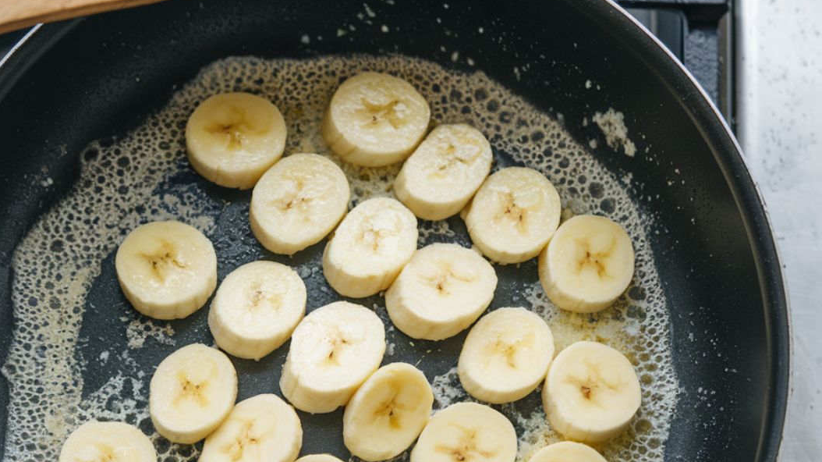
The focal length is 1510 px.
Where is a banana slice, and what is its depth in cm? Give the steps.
Pixel: (331, 356)
Opposite edges: (293, 404), (368, 308)
Span in the image = √((368 − 293)² + (404 − 308)²) = 122 px
Real span ≈ 4.1 cm
Distance = focal length × real span ÷ span in the image = 1510 × 4.1 ÷ 122 = 50.7 cm
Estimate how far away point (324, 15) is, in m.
0.526
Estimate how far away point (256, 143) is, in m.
0.518
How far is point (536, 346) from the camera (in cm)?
50.8
